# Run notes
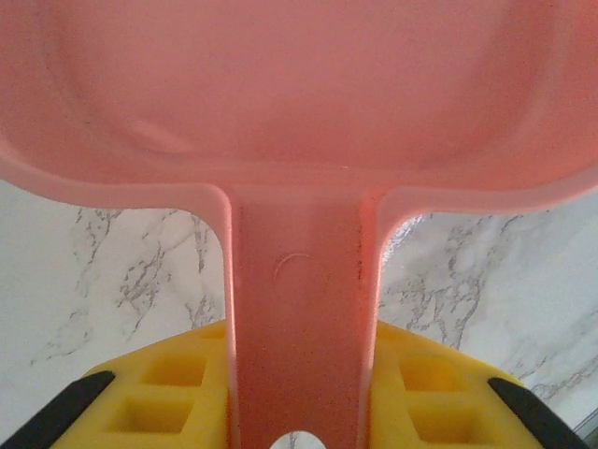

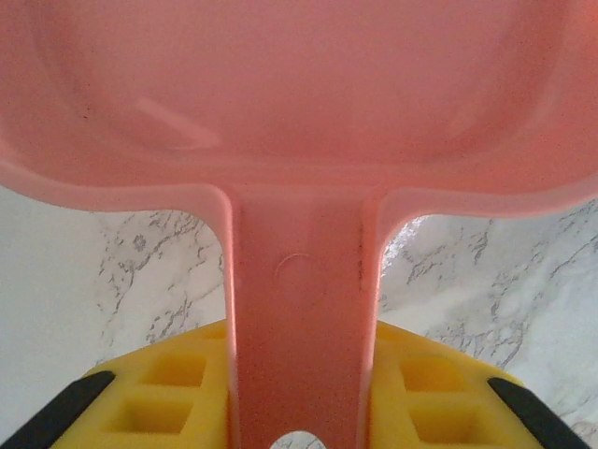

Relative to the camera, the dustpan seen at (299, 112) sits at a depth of 9 centimetres.
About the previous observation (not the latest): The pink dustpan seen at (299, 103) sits 9 centimetres from the camera.
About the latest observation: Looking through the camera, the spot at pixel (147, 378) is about 6 centimetres away.
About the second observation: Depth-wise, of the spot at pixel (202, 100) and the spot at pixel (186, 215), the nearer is the spot at pixel (202, 100).
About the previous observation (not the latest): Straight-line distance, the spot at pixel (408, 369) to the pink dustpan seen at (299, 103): 6 centimetres.
